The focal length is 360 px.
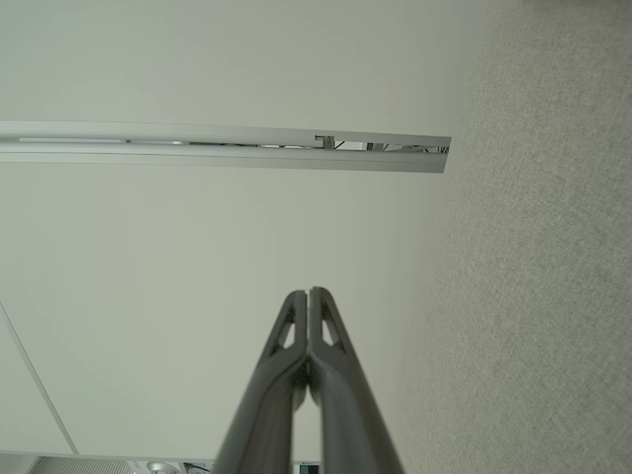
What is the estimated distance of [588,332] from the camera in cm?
17.4

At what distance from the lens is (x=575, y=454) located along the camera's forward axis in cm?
17.8

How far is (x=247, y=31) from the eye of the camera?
52.7 centimetres

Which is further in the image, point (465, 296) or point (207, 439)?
point (207, 439)

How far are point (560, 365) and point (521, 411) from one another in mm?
52

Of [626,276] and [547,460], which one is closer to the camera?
[626,276]

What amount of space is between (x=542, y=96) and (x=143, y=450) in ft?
3.945

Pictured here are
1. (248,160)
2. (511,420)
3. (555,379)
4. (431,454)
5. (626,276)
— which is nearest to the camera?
(626,276)

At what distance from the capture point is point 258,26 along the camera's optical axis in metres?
0.525

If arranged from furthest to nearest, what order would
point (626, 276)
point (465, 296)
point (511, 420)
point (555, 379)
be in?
1. point (465, 296)
2. point (511, 420)
3. point (555, 379)
4. point (626, 276)

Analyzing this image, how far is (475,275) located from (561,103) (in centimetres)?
14.3

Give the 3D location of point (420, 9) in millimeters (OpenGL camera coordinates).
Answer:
(151, 329, -523)

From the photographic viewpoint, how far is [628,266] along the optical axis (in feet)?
0.505

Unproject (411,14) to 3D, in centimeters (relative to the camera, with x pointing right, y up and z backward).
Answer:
(13.8, 32.4, -52.4)

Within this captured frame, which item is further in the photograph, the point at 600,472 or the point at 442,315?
the point at 442,315

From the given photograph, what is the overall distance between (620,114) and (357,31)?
452 mm

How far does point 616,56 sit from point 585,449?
0.606ft

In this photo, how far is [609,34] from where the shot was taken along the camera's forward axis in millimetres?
169

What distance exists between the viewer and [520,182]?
0.786 feet

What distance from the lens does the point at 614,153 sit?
164mm

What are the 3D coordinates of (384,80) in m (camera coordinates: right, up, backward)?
(0.106, 0.244, -0.565)

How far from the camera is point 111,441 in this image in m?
0.965

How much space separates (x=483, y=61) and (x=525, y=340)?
23.8cm
